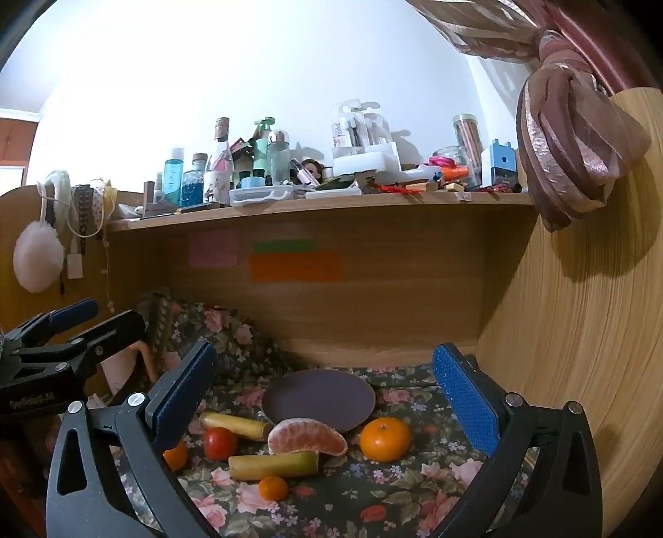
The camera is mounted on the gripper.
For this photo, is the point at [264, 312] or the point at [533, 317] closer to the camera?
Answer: point at [533, 317]
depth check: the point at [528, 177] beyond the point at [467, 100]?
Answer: No.
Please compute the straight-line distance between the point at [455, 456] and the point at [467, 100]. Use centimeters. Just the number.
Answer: 70.2
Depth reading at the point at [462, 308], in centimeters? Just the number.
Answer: 49.8
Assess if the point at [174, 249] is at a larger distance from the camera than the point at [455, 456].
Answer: Yes.
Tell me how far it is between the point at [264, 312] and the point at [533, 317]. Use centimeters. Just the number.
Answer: 53.8
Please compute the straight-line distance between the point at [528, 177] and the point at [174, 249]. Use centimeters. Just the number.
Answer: 73.3
